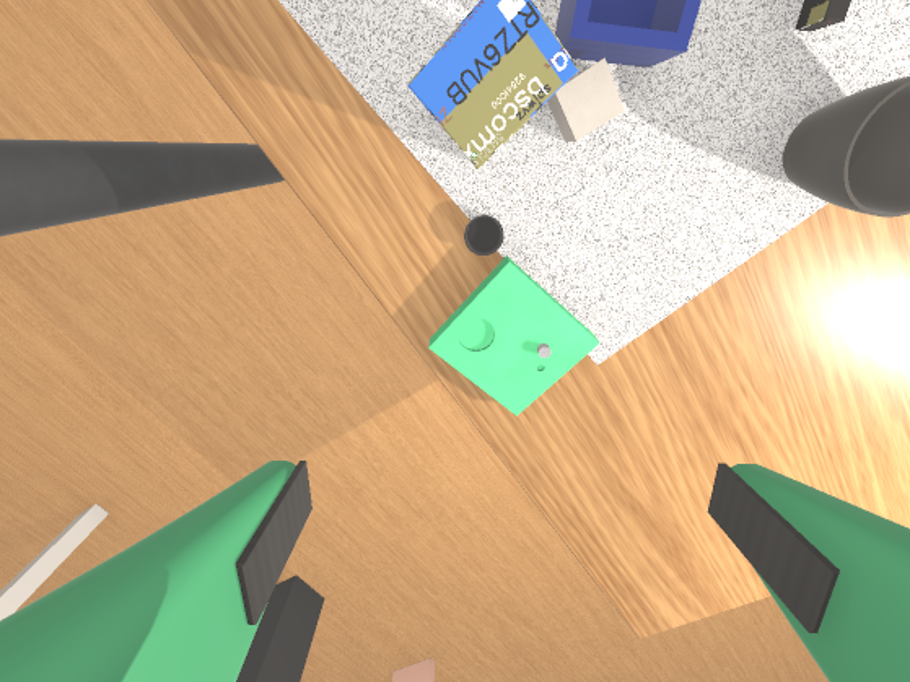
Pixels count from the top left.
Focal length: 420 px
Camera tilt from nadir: 25°
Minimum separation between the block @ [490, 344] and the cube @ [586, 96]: 100 mm
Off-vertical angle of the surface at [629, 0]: 90°
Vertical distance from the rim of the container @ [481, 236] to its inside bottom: 11 mm
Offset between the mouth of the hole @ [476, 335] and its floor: 4 mm
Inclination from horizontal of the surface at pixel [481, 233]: 0°
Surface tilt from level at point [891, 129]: 77°
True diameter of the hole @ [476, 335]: 34 mm
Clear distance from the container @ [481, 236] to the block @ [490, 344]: 13 mm
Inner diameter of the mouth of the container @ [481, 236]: 30 mm
